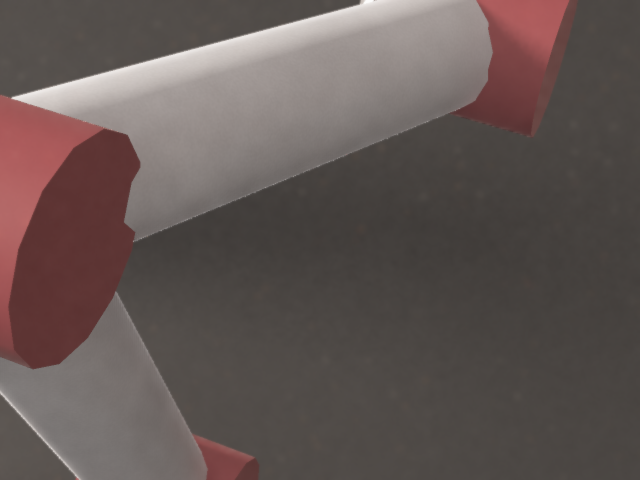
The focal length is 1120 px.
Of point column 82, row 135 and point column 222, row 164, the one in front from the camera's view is point column 82, row 135.
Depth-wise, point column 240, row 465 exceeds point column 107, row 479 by 8 cm.
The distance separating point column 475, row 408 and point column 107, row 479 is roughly 27 cm.
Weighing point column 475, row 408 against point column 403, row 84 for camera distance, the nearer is point column 403, row 84.
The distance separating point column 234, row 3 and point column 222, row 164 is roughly 52 cm.
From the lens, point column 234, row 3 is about 77 cm away.
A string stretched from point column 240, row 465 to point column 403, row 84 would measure 18 cm.
